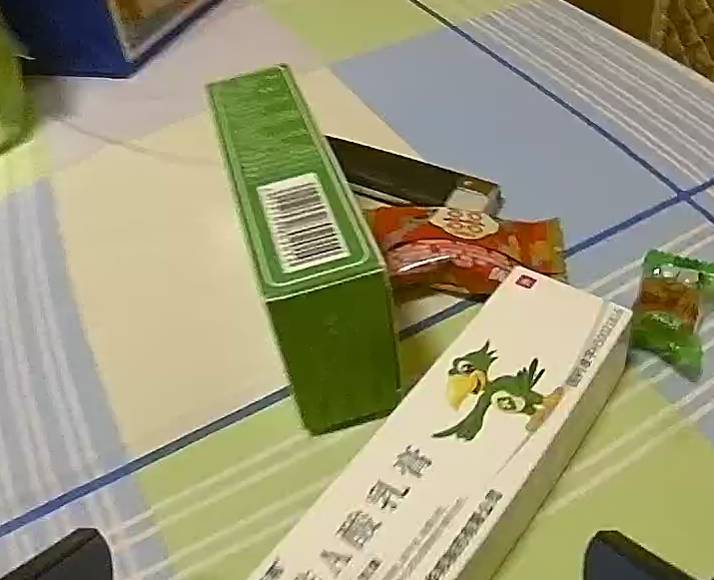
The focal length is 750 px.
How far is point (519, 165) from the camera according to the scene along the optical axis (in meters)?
0.291

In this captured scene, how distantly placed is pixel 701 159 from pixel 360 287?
18.8 centimetres

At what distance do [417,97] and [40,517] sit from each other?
24.0 centimetres

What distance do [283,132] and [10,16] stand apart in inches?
10.30

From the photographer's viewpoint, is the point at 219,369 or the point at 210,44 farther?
the point at 210,44

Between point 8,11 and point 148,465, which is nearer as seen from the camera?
point 148,465

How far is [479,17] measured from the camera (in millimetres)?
391

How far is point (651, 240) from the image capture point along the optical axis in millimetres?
255

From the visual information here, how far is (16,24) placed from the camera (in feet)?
1.253

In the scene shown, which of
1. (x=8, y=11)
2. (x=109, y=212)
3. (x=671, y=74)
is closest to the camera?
(x=109, y=212)

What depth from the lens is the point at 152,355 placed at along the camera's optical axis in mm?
240

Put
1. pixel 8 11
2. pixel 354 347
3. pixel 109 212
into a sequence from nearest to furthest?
pixel 354 347 → pixel 109 212 → pixel 8 11

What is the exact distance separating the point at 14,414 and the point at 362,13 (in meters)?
0.292

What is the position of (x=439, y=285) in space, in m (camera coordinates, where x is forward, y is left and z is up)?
(0.241, -0.027, 0.002)

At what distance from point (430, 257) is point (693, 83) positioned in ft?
0.638

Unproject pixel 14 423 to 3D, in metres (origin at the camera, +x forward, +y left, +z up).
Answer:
(0.226, 0.114, -0.043)

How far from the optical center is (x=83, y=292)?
0.874 ft

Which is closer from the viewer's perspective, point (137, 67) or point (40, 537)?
point (40, 537)

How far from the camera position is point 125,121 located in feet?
1.153

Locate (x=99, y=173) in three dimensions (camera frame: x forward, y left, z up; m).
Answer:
(0.321, 0.116, 0.054)

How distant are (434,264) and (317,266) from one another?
6.4 centimetres

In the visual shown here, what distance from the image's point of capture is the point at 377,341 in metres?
0.193

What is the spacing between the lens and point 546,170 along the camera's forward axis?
28.8 cm
